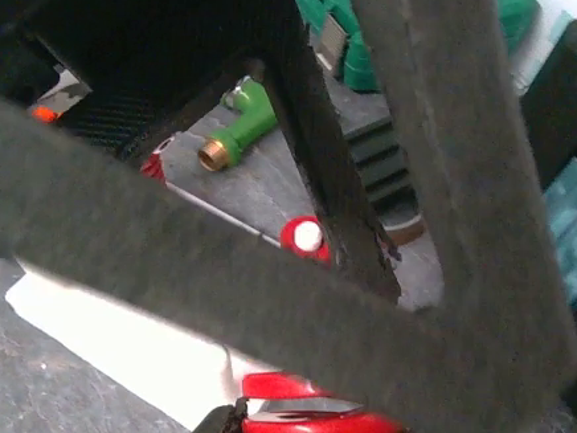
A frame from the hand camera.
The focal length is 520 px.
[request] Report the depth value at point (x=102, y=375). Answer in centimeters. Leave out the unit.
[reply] 29
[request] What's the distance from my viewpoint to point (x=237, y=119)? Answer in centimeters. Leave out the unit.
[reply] 38
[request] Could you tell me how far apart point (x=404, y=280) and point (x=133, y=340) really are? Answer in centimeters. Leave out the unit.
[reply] 17
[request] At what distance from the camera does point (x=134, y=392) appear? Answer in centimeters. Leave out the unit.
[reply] 28
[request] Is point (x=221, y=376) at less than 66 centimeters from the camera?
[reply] Yes
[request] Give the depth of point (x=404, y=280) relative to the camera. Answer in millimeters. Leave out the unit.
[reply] 332
